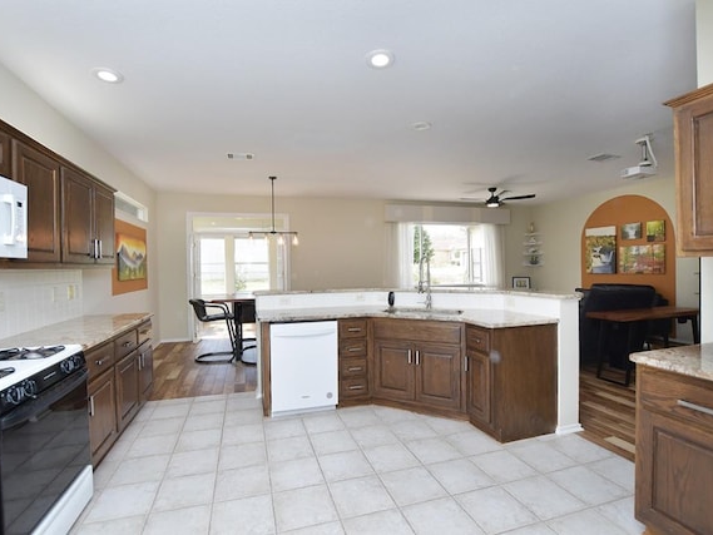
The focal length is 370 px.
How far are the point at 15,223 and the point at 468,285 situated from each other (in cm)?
725

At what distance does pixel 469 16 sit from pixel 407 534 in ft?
8.34

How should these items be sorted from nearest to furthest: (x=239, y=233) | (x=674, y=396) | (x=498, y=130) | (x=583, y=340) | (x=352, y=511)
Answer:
(x=674, y=396) < (x=352, y=511) < (x=498, y=130) < (x=583, y=340) < (x=239, y=233)

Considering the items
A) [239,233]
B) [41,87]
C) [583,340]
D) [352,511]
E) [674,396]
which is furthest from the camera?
[239,233]

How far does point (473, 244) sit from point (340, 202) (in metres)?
3.08

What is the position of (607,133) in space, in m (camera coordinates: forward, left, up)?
(3.66, -2.42, 1.30)

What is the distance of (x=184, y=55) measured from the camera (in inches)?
83.3

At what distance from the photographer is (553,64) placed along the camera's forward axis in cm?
236

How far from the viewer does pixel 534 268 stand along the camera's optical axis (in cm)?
807

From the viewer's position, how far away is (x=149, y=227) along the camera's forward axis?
5542 mm

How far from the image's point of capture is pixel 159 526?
5.86 feet

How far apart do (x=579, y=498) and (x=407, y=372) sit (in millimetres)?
1402

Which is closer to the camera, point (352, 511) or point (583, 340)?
point (352, 511)

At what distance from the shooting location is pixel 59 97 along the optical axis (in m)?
2.60

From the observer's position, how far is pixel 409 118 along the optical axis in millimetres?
3138

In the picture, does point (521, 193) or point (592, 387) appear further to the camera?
point (521, 193)

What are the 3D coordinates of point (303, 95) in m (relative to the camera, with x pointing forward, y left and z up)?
(2.66, 0.38, 1.24)

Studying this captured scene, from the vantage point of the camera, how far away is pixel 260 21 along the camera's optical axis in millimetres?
1850

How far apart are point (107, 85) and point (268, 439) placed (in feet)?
8.92

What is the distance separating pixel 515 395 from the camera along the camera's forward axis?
8.77 ft

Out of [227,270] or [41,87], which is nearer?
[41,87]

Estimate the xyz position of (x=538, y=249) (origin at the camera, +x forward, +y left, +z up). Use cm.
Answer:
(798, -384, 37)

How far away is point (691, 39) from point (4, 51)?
12.7ft
